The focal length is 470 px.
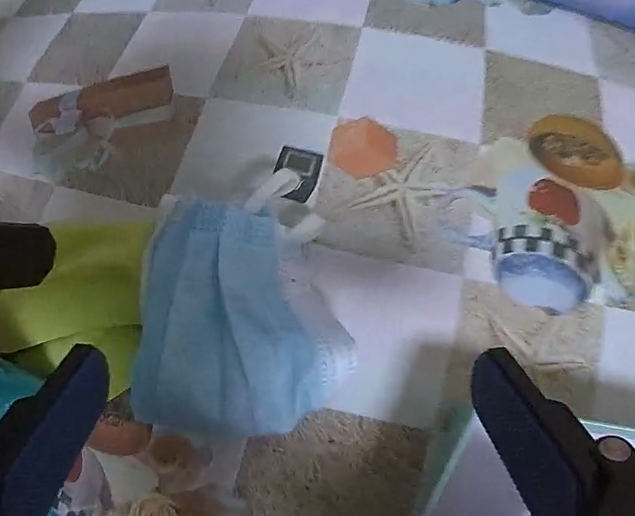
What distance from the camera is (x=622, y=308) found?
170 millimetres

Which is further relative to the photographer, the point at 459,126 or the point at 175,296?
the point at 459,126

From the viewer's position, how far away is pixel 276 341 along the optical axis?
14.6 cm

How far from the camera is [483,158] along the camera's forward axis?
0.196 meters

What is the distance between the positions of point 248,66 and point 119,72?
7.6 centimetres

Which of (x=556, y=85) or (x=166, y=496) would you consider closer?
(x=166, y=496)

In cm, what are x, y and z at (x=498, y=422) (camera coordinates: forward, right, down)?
(9.7, 4.1, 3.8)

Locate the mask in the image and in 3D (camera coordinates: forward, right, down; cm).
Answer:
[232,318], at (14.6, -2.7, 2.0)

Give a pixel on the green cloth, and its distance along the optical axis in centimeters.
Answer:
(72, 280), 17.4 centimeters

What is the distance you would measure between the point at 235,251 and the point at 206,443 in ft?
0.251

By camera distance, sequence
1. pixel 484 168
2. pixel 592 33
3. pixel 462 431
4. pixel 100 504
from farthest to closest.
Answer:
1. pixel 592 33
2. pixel 484 168
3. pixel 100 504
4. pixel 462 431

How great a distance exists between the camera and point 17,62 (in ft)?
0.803

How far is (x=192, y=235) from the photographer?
0.512ft

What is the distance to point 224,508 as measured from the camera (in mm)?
159

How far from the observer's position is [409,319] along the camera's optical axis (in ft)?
0.582

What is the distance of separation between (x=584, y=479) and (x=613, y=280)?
5.40 inches

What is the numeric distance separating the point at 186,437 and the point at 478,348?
11.7 cm

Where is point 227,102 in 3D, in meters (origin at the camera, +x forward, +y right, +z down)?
(0.216, -0.043, -0.075)

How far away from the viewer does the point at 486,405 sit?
10.4cm
